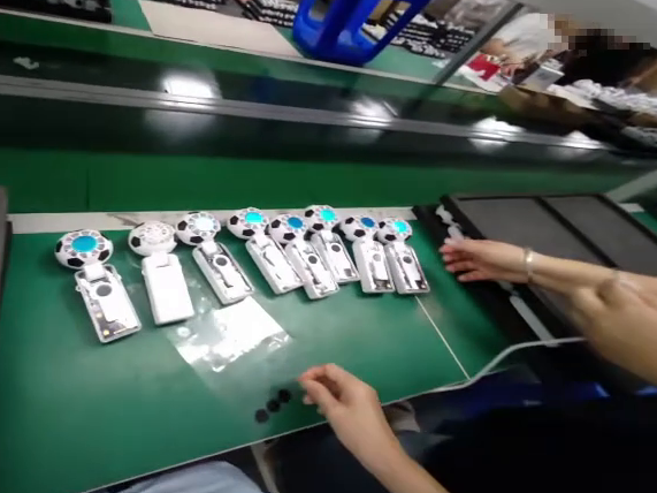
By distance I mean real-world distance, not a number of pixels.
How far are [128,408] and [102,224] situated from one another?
0.955 ft

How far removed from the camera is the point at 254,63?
94.9cm

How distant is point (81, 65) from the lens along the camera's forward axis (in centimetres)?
90.4

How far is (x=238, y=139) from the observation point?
3.999 ft

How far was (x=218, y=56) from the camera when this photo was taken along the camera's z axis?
0.900m

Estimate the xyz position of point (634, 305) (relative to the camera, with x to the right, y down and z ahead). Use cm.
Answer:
(28.1, 6.6, 43.3)

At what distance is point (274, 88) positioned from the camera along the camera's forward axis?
1151 mm

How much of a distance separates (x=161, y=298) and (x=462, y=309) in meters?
0.512

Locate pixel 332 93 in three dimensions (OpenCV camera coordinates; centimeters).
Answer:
(2.1, -70.1, 118.4)

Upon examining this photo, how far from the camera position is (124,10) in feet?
2.571

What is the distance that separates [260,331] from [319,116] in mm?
1001

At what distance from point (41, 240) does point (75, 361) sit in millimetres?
202

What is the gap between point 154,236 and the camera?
0.436 meters

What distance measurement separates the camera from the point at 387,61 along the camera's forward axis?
5.032 ft

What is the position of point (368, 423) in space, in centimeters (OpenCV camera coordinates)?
(3.0, 20.9, 38.6)

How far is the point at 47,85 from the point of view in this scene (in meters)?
0.551

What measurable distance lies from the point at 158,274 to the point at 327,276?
24.2 centimetres

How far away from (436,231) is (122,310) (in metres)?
0.606
